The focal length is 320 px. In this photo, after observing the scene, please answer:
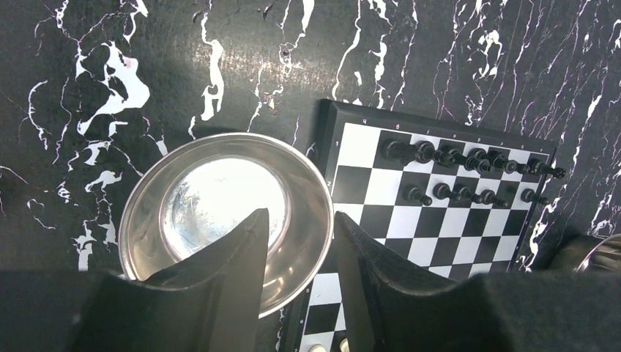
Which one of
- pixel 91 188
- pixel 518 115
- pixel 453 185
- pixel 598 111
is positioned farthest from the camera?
pixel 598 111

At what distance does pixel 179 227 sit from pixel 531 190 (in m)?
0.353

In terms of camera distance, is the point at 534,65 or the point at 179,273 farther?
the point at 534,65

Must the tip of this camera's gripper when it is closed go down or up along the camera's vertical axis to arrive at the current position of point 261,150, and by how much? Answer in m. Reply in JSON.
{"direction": "up", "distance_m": 0.037}

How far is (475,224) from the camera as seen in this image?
32.7 cm

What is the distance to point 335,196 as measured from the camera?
0.255 metres

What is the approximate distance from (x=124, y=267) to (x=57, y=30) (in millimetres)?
140

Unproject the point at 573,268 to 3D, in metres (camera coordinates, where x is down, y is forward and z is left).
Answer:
(0.112, 0.398, -0.341)

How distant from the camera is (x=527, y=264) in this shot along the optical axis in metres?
0.416

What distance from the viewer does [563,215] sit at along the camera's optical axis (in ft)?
1.354

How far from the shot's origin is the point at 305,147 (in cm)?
25.1

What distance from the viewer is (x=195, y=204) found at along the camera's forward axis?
22.9 centimetres

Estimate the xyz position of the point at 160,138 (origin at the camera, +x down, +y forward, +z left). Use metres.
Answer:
(-0.027, 0.211, 0.096)

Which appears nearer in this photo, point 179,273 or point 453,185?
point 179,273

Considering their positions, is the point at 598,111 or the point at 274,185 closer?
the point at 274,185

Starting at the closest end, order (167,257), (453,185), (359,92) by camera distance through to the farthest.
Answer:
(167,257) → (359,92) → (453,185)

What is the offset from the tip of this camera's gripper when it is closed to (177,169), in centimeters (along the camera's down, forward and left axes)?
(-2.4, 5.6, 8.0)

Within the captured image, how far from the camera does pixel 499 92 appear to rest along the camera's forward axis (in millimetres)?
310

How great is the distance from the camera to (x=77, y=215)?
0.206 metres

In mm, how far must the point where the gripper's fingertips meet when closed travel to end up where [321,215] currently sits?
89

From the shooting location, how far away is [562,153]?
0.374m

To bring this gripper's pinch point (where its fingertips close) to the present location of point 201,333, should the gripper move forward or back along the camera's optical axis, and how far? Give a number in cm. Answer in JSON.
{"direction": "back", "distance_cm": 9.2}

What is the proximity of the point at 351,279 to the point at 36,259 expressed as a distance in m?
0.221

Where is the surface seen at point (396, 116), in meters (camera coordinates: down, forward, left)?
(-0.050, 0.256, -0.074)

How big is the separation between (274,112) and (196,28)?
7.4 cm

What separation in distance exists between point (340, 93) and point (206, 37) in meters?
0.105

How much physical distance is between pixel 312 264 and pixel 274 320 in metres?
0.088
